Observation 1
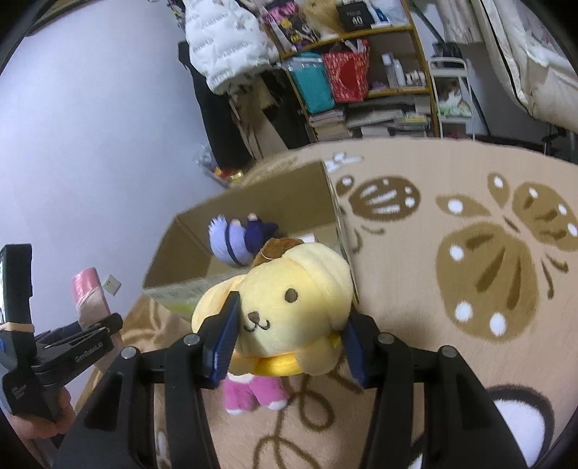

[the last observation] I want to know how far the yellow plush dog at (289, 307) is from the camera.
0.099 metres
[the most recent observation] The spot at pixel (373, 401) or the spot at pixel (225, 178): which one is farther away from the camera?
the spot at pixel (225, 178)
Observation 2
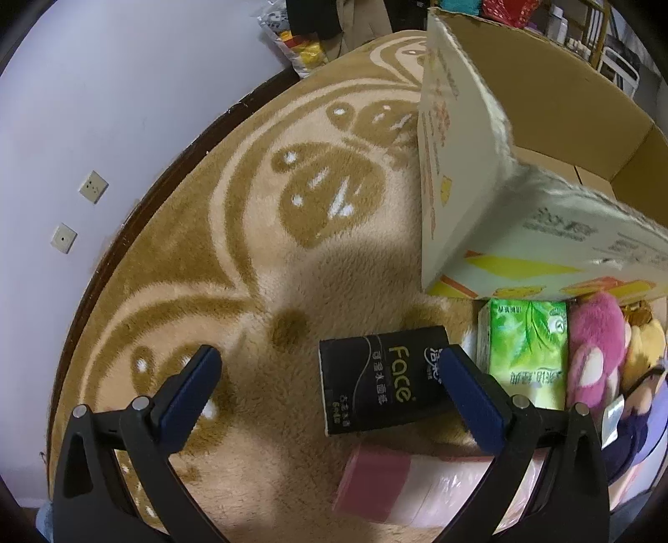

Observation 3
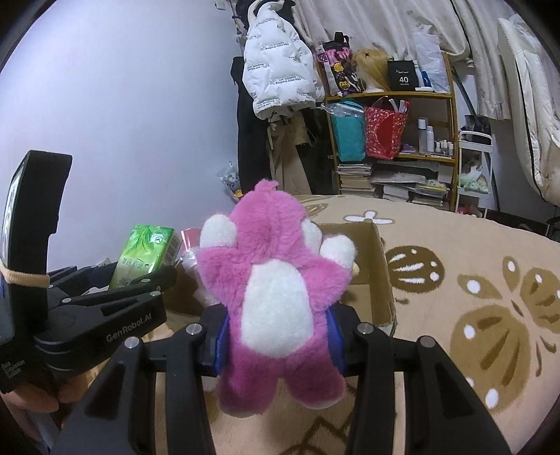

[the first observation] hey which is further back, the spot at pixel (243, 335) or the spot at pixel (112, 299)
the spot at pixel (112, 299)
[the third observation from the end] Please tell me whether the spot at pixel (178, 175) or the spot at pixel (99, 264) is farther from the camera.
the spot at pixel (178, 175)
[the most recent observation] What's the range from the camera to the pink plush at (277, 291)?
0.091 metres
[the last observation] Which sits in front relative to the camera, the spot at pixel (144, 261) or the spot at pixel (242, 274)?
the spot at pixel (242, 274)
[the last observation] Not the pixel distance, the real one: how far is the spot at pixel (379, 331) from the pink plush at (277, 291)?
0.046 metres
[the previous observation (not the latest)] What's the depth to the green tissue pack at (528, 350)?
0.096 metres
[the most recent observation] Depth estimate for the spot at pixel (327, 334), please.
0.088 metres
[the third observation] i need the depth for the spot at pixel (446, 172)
0.855 metres
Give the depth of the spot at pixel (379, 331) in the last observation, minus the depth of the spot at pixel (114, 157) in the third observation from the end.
-0.757 metres
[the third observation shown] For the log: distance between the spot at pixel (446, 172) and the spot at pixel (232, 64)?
1.298 metres
